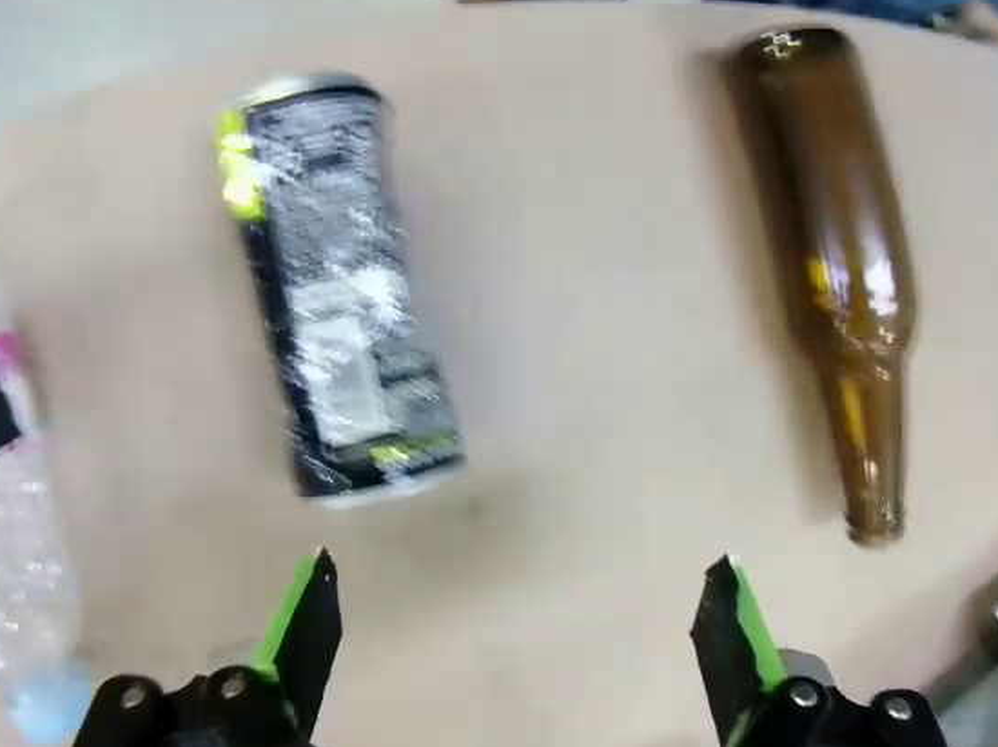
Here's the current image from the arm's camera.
The black can measures 40 mm across.
